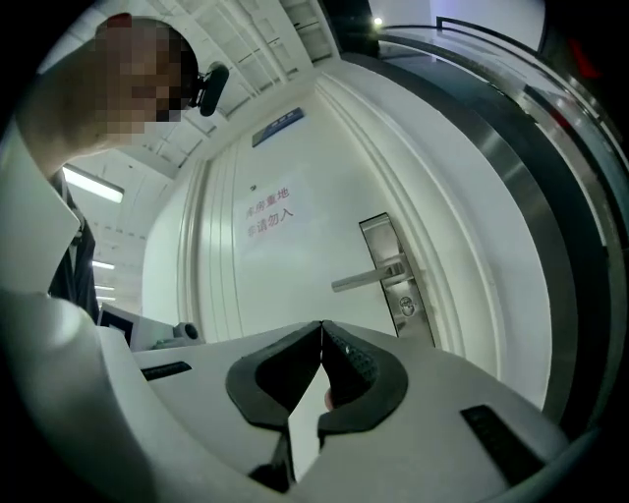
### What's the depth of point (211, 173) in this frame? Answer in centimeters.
It's roughly 71.0 cm from the lens.

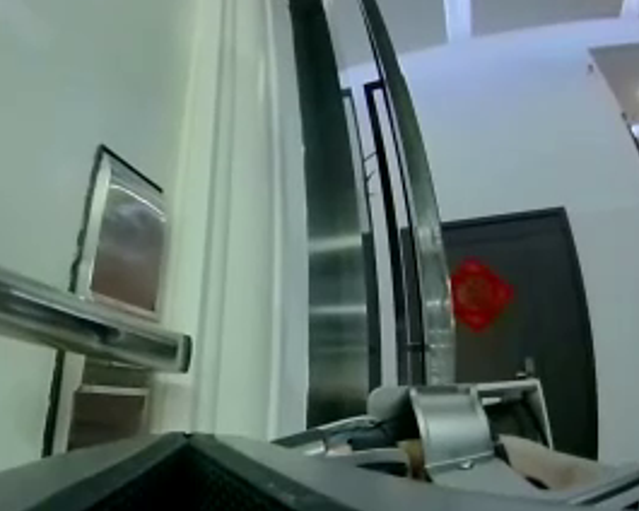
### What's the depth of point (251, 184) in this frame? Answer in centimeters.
It's roughly 33.8 cm from the lens.

